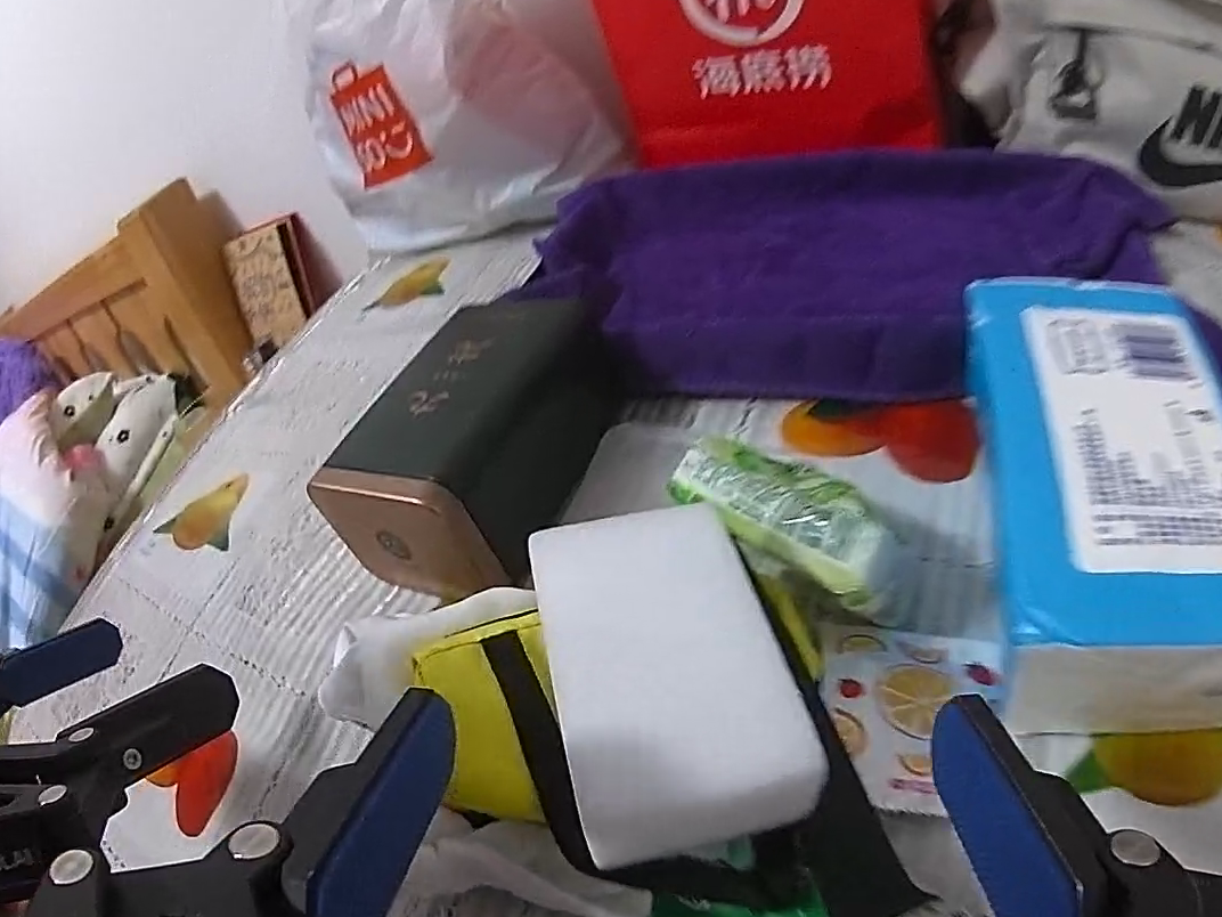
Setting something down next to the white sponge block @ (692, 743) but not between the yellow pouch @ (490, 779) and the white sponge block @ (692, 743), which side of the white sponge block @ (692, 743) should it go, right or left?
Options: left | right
right
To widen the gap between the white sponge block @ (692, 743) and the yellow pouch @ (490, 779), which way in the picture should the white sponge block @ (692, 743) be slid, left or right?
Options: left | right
right
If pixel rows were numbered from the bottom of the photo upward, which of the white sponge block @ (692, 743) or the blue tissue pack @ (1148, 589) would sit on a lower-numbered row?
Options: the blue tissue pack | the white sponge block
the white sponge block
